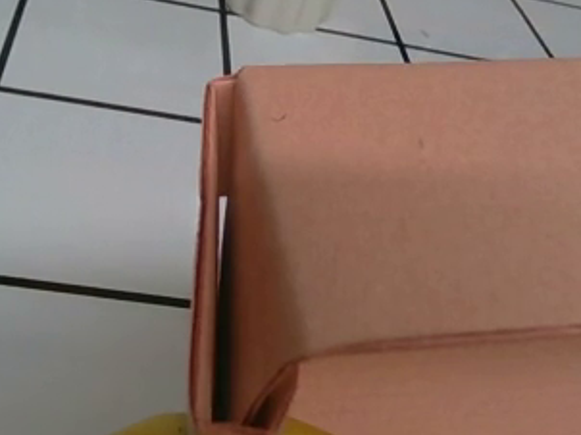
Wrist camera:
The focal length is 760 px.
The spot at pixel x=506, y=420 vs the spot at pixel x=324, y=29, which is nearer the lens? Answer in JSON. Answer: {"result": "spot at pixel x=506, y=420"}
If I'm looking through this camera, how far away is the spot at pixel x=118, y=333? (in centimetres) Answer in JSON. Answer: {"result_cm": 22.9}
Pick the farther one: the spot at pixel x=24, y=216 or the spot at pixel x=404, y=126. Answer in JSON. Answer: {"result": "spot at pixel x=24, y=216"}
Which one's nearer, the spot at pixel x=354, y=60 or the spot at pixel x=249, y=112? Answer in JSON. Answer: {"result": "spot at pixel x=249, y=112"}
Could you work out the distance between the spot at pixel x=404, y=126 and the spot at pixel x=118, y=333? (in centimetres) Answer in JSON. Answer: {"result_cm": 17.4}
